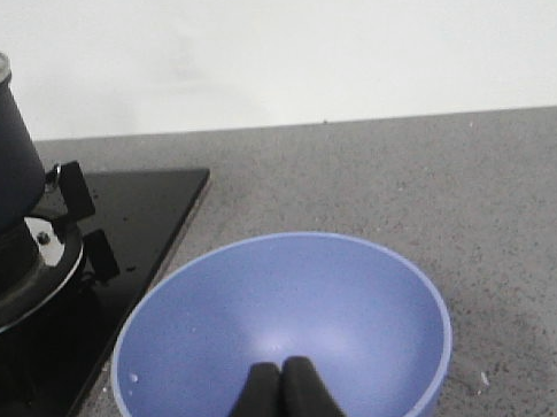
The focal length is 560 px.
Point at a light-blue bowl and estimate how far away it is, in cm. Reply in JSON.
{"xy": [337, 300], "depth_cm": 31.2}
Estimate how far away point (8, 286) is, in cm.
40.5
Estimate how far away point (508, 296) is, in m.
0.35
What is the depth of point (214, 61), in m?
0.59
